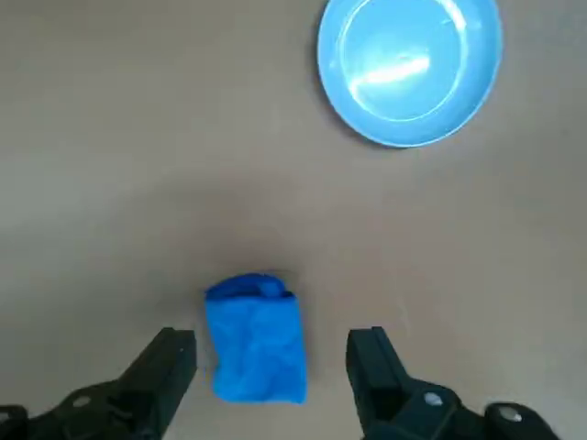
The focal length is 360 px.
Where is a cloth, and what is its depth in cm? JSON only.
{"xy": [256, 338], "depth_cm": 41.0}
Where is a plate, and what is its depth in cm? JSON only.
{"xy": [410, 66], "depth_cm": 39.2}
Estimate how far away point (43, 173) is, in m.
0.39
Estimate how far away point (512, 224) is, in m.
0.45
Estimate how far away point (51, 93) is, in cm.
37.2
